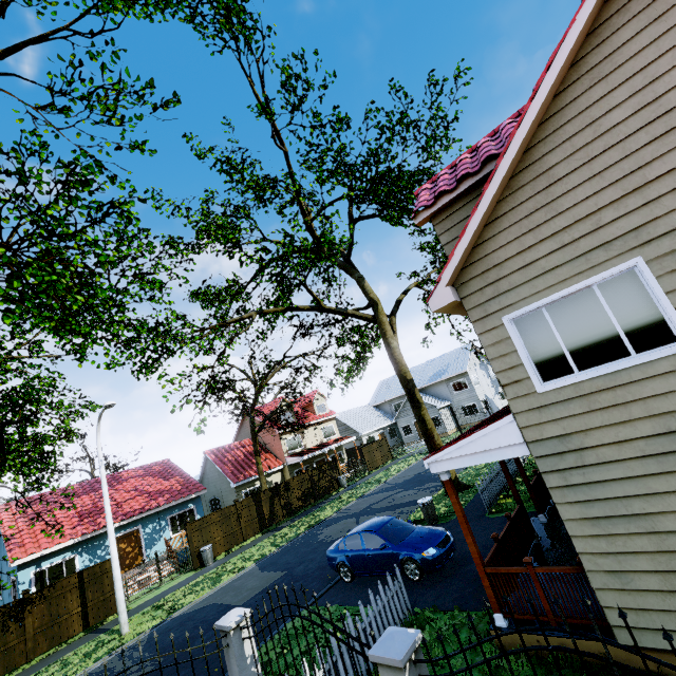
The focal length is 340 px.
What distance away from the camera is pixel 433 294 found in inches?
255

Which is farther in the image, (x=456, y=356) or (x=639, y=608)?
(x=456, y=356)

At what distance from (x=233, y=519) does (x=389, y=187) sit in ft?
74.9

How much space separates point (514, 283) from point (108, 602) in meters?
22.0

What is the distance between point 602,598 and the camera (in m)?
5.11

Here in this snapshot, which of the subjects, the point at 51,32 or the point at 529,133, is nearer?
the point at 529,133

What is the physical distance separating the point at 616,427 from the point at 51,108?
461 inches

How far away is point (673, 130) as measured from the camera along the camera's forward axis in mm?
4570

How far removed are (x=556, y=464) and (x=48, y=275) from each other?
27.6 feet

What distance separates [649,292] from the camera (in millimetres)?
4766

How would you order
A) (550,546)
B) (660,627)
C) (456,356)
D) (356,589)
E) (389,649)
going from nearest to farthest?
(389,649) → (660,627) → (550,546) → (356,589) → (456,356)

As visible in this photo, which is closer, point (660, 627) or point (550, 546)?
point (660, 627)

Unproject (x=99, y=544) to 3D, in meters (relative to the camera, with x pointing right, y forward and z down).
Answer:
(-14.26, 20.23, 12.36)

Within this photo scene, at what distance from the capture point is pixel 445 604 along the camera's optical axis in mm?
8109

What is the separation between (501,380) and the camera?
236 inches

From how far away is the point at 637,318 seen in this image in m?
4.87

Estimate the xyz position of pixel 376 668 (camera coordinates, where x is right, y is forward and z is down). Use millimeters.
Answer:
(769, 6742, 6584)

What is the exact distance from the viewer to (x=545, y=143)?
552 centimetres

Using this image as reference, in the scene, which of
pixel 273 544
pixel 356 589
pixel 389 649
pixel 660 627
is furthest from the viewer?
pixel 273 544

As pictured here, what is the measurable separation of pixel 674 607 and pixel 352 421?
38064mm

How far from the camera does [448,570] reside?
9.66 meters

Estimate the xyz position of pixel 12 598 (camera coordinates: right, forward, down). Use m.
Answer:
(-17.96, 18.62, 14.35)

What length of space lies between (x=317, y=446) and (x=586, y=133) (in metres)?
32.2
